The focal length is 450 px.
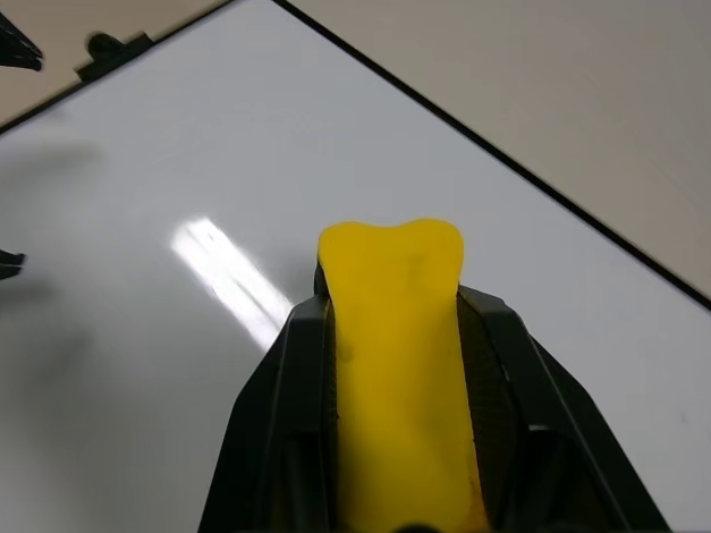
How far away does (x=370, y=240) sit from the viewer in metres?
0.10

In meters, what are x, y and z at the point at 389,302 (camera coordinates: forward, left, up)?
(0.092, -0.007, -0.007)

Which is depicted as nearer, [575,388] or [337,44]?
[575,388]

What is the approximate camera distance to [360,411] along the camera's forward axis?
0.264 ft

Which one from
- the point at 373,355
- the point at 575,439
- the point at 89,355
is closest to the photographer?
the point at 575,439

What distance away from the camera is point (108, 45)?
0.18 meters

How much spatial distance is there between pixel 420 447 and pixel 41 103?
0.19 meters

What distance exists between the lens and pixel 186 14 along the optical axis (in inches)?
7.65

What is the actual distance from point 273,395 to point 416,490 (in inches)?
1.16

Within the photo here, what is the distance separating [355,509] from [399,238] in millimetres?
55

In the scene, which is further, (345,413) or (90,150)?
(90,150)

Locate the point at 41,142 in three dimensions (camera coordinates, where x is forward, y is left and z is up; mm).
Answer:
(163, 117, 46)

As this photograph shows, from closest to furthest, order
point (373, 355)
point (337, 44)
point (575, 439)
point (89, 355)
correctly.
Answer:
1. point (575, 439)
2. point (373, 355)
3. point (89, 355)
4. point (337, 44)

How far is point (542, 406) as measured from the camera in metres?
0.06

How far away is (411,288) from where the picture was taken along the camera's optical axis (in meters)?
0.09

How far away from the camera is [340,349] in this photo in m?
0.09

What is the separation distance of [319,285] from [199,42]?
0.470 ft

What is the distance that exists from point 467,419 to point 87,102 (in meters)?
0.18

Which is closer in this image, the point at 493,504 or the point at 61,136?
the point at 493,504

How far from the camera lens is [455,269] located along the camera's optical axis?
0.10 m

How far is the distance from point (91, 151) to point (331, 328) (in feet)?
0.44

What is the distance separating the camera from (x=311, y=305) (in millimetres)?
90

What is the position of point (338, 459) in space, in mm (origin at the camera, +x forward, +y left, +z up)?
(74, 3, -32)
